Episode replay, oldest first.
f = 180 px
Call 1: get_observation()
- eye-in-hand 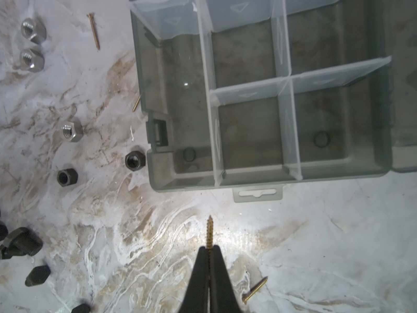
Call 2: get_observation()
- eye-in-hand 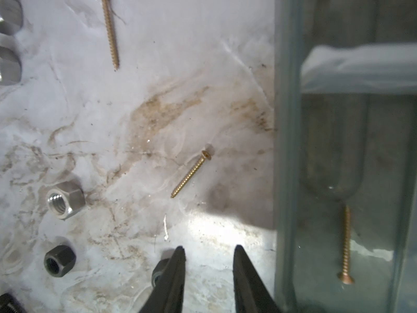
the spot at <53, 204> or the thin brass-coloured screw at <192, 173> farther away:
the spot at <53, 204>
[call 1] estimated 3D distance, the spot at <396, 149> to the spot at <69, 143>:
377 mm
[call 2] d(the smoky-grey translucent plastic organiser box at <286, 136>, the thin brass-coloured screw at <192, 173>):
59 mm
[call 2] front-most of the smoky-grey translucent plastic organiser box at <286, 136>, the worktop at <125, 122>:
the smoky-grey translucent plastic organiser box
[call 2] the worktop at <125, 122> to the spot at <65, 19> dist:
75 mm
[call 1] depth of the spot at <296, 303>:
196 mm
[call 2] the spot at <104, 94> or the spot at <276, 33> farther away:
the spot at <104, 94>
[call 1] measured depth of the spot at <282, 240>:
194 mm
